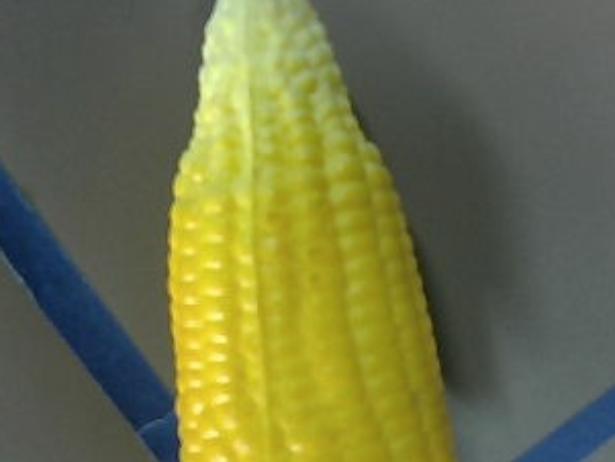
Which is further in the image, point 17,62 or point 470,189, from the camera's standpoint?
point 470,189

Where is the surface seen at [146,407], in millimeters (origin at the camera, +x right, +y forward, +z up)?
(-32, 187, -35)

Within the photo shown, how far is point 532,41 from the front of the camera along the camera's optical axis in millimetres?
194

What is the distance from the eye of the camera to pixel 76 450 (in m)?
0.186

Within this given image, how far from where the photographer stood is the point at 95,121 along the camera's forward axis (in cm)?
17.9

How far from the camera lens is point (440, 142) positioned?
0.633ft

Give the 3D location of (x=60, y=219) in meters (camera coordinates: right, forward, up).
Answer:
(-0.047, 0.180, 0.002)

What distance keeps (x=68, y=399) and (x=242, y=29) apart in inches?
3.11

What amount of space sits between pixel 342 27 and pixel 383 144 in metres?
0.024

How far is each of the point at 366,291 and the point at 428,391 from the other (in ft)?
0.074

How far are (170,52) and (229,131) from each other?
3.0 cm

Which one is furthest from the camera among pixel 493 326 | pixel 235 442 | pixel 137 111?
pixel 493 326

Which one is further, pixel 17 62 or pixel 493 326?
pixel 493 326

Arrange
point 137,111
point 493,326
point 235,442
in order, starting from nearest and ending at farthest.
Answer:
point 235,442 → point 137,111 → point 493,326

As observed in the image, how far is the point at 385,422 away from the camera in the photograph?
15.9cm

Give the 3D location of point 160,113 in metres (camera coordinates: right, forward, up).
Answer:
(-0.028, 0.181, 0.022)

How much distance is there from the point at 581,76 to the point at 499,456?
0.083 meters

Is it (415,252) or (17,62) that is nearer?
(17,62)

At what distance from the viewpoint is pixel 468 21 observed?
0.191 meters

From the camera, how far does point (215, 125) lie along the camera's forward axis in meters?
0.161

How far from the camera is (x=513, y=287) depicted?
0.658ft

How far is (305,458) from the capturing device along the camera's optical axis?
0.155m
